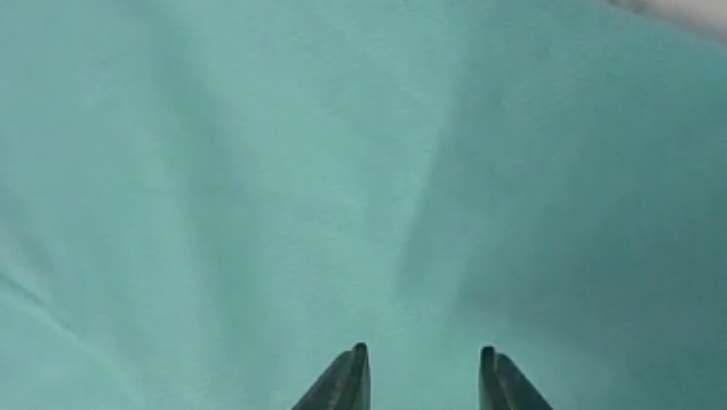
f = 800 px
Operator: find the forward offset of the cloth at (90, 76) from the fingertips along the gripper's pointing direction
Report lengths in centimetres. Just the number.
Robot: 7
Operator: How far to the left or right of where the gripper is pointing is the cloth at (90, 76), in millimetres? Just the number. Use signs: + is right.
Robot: -76
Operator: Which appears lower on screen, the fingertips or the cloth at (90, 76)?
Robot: the fingertips
